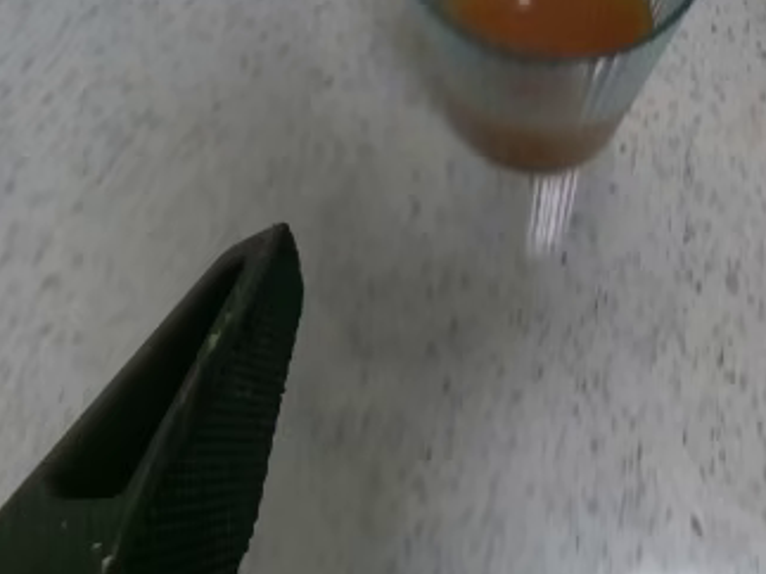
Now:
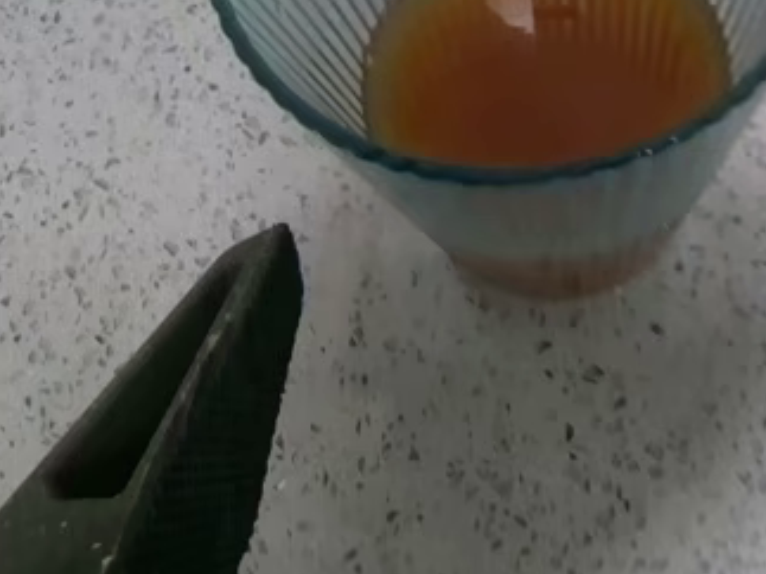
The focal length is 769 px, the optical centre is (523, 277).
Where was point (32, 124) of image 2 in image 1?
[147, 85]
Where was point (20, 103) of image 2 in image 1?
[134, 70]
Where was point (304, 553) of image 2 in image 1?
[400, 353]
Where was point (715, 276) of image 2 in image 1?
[645, 153]
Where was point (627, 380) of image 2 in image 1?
[597, 222]
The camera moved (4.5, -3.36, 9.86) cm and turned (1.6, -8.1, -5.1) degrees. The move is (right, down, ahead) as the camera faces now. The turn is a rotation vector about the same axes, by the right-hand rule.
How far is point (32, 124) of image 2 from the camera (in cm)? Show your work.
Match in image 1: (147, 85)
Lens distortion: small
Corrected for the turn = (147, 85) rotated by (-1.6, 8.1, 5.1) degrees = (292, 91)
Disparity in x = 292 − 32 = 260 px
Pixels from centre = 292 − 523 = -231 px
Depth = (focal length × move right − pixels from centre × move ahead) / disparity = (769 × 4.5 − (-231) × 9.86) / 260 = (3460.5 − (-2277.66)) / 260 = 5738.16 / 260 = 22.1 cm
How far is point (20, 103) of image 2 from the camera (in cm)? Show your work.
Match in image 1: (134, 70)
Lens distortion: small
Corrected for the turn = (134, 70) rotated by (-1.6, 8.1, 5.1) degrees = (282, 77)
Disparity in x = 282 − 20 = 262 px
Pixels from centre = 282 − 523 = -241 px
Depth = (focal length × move right − pixels from centre × move ahead) / disparity = (769 × 4.5 − (-241) × 9.86) / 262 = (3460.5 − (-2376.26)) / 262 = 5836.76 / 262 = 22.3 cm
